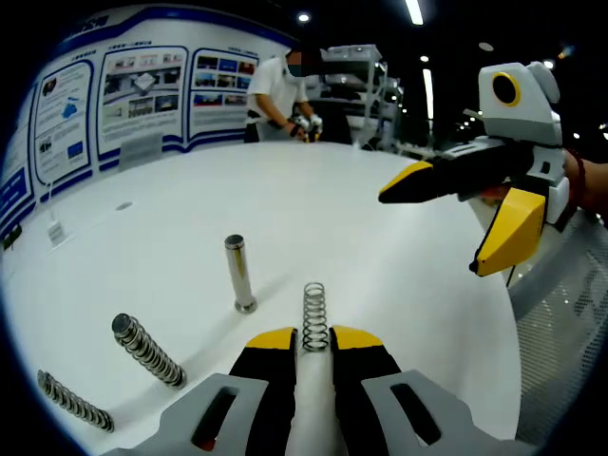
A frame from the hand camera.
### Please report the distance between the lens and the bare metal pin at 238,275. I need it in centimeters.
11.6 centimeters

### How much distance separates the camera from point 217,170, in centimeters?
49.2 centimeters

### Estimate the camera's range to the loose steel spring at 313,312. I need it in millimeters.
138 millimeters

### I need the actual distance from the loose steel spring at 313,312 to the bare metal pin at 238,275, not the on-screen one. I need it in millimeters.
60 millimeters

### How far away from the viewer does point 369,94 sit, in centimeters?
168.5 centimeters

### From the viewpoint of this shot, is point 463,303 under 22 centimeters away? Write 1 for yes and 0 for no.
1

